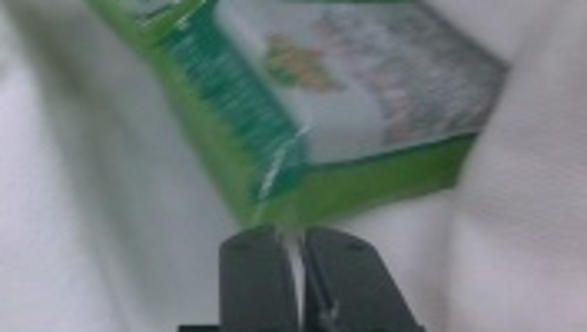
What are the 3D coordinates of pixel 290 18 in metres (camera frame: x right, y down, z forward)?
(-0.001, -0.032, 0.162)

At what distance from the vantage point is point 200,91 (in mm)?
144

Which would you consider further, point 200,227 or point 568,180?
point 200,227

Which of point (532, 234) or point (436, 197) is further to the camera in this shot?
point (436, 197)

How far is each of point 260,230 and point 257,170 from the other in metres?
0.030

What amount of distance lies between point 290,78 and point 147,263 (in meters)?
0.056

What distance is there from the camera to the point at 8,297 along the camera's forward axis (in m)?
0.101

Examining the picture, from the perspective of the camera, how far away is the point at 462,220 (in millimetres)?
153

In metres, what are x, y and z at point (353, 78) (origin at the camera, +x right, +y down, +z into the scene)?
(0.012, -0.018, 0.155)

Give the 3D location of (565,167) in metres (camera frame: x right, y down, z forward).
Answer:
(0.051, 0.001, 0.141)

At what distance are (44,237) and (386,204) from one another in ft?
0.277

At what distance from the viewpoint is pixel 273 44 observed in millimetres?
151

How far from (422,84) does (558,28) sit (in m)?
0.030

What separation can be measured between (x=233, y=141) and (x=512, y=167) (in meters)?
0.056

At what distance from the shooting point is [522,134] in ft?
0.485

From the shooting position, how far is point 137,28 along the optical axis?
0.493ft

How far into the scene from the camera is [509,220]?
0.147 metres

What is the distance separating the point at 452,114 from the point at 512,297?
0.045 m

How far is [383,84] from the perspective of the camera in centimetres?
15.8

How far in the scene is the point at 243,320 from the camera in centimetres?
8.0

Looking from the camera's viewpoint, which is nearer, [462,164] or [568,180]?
[568,180]
